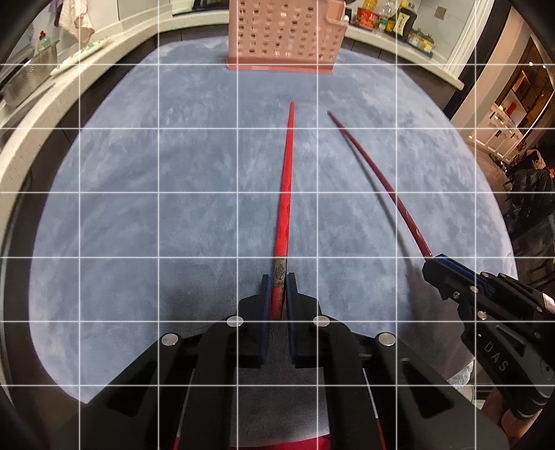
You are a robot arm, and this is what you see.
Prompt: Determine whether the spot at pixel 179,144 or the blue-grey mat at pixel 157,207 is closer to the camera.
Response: the blue-grey mat at pixel 157,207

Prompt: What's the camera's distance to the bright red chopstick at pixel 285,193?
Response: 6.7 inches

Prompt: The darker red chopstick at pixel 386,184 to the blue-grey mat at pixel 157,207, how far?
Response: 8.1 inches

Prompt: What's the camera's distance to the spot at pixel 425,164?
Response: 8.8 inches

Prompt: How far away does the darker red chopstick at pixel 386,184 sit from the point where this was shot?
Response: 7.2 inches

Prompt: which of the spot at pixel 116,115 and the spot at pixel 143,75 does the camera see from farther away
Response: the spot at pixel 143,75

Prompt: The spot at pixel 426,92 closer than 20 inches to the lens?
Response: no

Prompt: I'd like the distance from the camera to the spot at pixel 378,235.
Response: 6.6 inches

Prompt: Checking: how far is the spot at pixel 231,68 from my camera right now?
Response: 10.5 inches

